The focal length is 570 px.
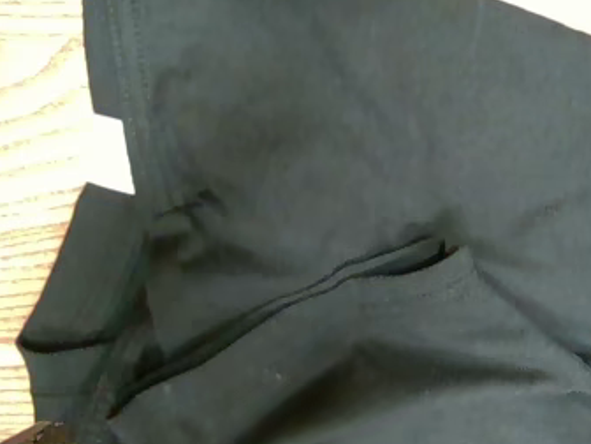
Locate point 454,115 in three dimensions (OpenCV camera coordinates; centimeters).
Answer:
(6.6, -4.4, 23.2)

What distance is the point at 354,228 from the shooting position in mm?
240

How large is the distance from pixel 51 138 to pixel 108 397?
4.37 inches

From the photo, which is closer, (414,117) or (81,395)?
(414,117)

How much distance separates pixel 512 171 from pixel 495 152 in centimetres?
1.1

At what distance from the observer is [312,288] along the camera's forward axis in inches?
9.61

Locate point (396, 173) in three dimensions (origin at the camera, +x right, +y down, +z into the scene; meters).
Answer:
(0.042, -0.020, 0.236)

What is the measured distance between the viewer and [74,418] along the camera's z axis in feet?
0.84

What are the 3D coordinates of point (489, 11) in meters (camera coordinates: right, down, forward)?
(0.078, -0.084, 0.226)

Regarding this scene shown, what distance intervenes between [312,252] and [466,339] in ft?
0.25

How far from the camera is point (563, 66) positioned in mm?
227

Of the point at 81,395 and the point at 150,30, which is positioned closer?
the point at 150,30

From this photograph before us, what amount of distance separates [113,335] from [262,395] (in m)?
0.07

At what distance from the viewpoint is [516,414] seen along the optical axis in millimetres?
244

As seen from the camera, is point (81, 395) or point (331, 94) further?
point (81, 395)

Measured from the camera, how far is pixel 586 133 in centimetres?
23.0

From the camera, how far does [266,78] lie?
0.23 m

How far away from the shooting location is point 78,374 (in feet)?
0.83

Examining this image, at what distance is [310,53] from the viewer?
232 millimetres

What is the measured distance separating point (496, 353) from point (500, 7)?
143mm

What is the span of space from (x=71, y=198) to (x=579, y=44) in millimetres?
217
